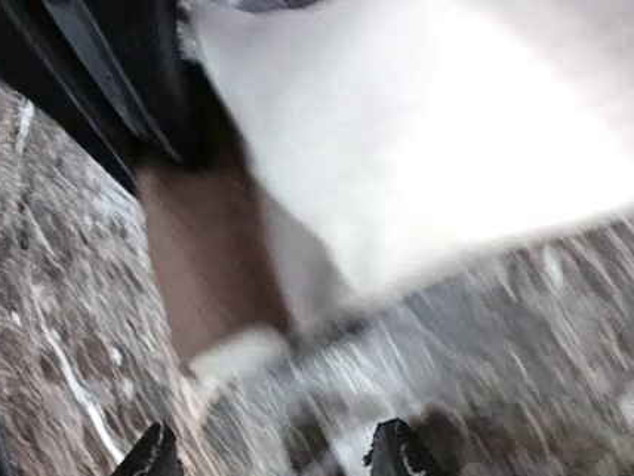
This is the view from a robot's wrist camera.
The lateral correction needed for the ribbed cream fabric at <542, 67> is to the right.
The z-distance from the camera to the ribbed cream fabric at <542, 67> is 0.093 metres.
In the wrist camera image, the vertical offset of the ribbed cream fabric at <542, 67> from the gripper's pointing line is 0.070 metres up.
